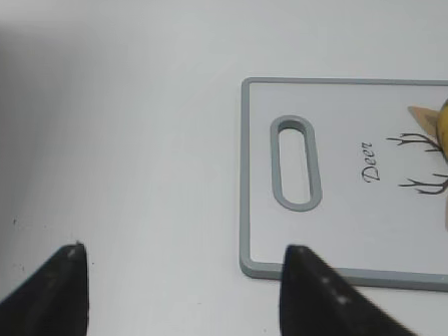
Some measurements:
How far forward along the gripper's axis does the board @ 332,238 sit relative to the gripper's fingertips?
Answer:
24.1 cm
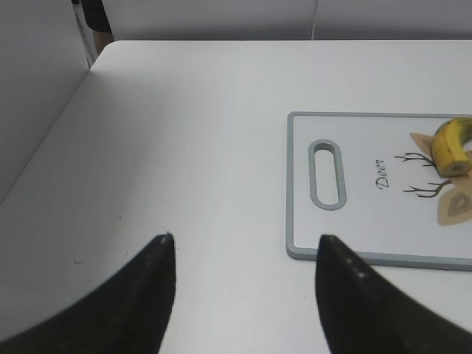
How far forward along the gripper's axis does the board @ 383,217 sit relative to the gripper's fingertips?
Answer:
25.3 cm
